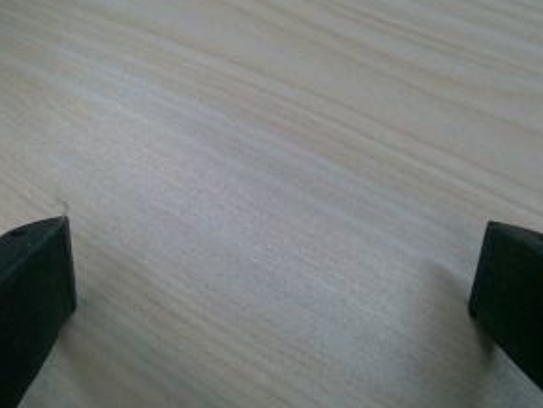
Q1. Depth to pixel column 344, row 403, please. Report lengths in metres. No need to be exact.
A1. 0.09 metres

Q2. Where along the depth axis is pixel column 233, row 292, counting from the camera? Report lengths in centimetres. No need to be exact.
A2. 10 centimetres

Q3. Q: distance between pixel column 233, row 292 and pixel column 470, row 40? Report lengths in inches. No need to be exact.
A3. 5 inches

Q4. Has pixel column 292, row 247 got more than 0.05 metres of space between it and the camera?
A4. yep

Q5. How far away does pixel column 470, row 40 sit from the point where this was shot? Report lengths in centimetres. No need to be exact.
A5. 14 centimetres

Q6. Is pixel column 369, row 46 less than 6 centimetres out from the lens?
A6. nope

